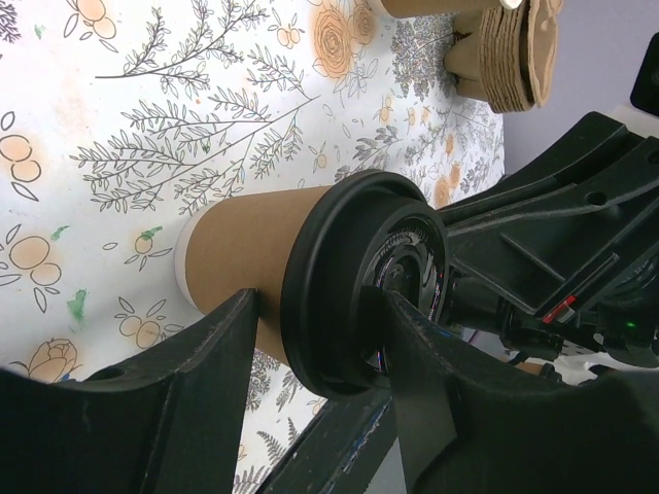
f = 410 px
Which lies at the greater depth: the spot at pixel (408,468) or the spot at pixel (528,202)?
spot at pixel (528,202)
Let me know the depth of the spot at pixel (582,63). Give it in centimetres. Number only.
52.1
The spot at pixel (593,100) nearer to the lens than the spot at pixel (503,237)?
no
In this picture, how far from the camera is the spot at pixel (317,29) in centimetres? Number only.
25.0
